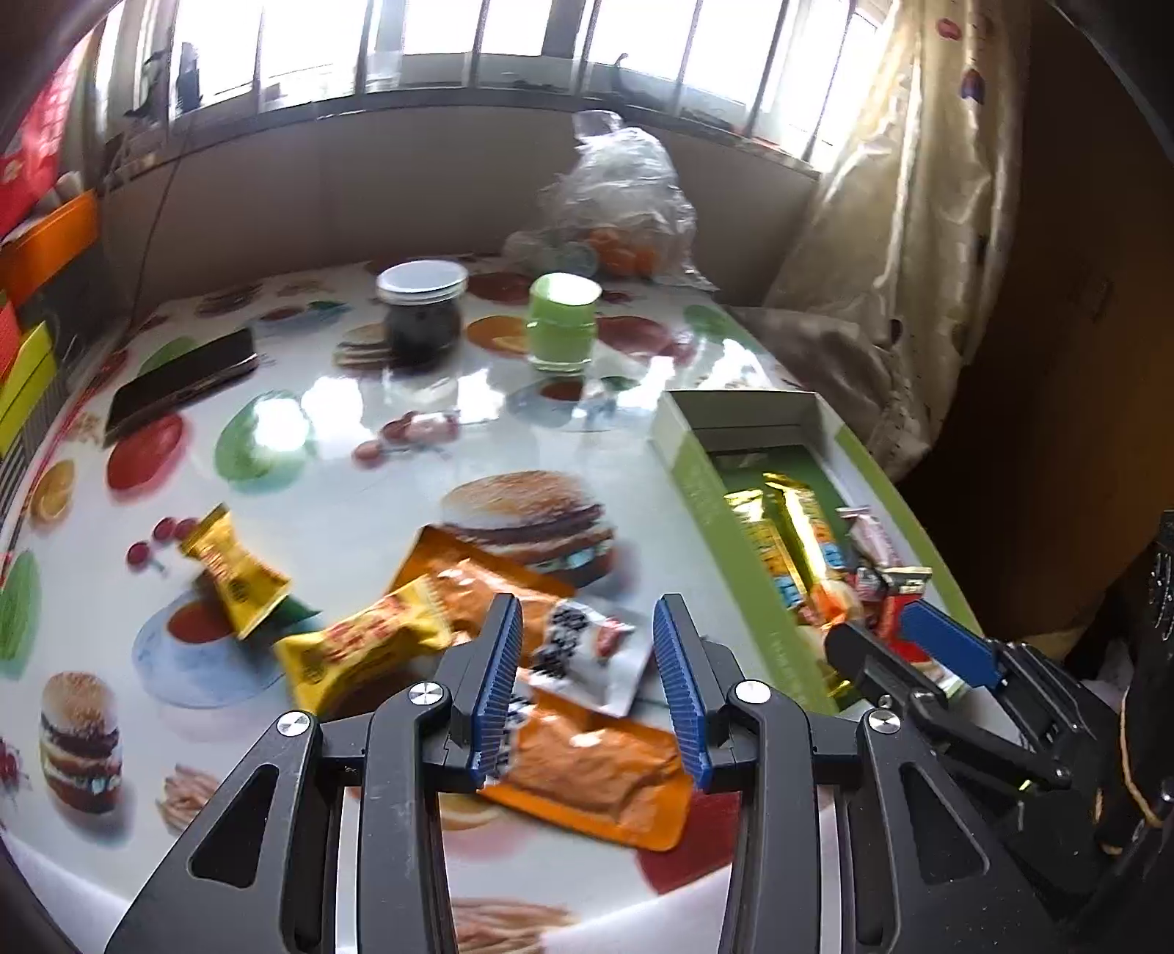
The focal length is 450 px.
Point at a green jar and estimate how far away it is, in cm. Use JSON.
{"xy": [560, 323], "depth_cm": 30.8}
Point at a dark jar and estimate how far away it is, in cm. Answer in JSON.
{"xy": [422, 323], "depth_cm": 31.1}
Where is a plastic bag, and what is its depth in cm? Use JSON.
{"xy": [617, 216], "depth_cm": 41.6}
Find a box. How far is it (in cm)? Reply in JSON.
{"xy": [695, 442], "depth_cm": 25.0}
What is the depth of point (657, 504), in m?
0.266
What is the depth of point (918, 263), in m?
0.461
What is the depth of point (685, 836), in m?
0.146
